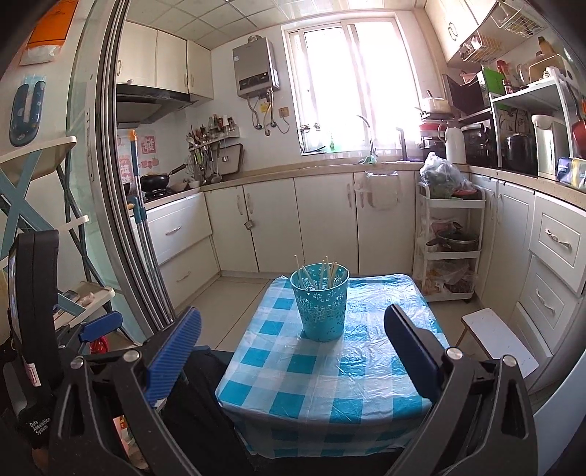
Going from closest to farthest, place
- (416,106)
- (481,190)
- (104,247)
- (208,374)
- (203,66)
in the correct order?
1. (208,374)
2. (104,247)
3. (481,190)
4. (416,106)
5. (203,66)

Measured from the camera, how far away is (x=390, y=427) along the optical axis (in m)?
0.274

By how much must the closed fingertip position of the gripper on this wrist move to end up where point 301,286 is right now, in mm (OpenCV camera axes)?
(20, 64, 411)

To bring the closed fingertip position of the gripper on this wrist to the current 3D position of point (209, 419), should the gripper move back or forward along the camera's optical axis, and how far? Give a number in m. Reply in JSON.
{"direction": "forward", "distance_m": 0.167}

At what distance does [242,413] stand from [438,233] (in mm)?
1215

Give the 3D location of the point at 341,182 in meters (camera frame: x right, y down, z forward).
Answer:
(0.284, -0.368, 1.279)

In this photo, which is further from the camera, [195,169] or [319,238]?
[195,169]

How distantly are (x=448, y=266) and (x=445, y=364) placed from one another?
130.7 centimetres

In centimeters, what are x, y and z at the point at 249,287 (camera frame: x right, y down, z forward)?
(-32.7, 31.9, 164.5)

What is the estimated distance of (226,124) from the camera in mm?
1762

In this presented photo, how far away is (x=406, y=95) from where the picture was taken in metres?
1.394

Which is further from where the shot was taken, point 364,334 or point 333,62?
point 333,62

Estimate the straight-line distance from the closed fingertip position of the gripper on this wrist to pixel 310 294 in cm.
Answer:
32.9

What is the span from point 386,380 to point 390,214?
1.073 m

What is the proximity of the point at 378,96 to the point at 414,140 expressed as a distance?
0.465 metres

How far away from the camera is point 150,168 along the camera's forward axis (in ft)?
5.356

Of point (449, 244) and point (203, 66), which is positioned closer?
point (449, 244)

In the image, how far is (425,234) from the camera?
3.444ft

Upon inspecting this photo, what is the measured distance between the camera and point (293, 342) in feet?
1.690

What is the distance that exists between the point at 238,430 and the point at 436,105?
1924mm

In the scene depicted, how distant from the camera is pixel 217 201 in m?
1.574

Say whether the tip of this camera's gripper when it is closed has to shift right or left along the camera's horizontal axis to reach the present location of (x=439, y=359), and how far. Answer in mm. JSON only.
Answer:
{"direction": "right", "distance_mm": 57}

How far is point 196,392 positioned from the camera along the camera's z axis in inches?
13.23

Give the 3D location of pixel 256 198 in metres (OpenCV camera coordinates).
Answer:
(-0.245, -0.312, 1.480)

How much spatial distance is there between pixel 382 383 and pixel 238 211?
1416 mm

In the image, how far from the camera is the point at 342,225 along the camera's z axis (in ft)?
4.494

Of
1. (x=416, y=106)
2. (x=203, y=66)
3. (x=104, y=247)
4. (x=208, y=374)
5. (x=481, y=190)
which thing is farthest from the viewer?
(x=203, y=66)
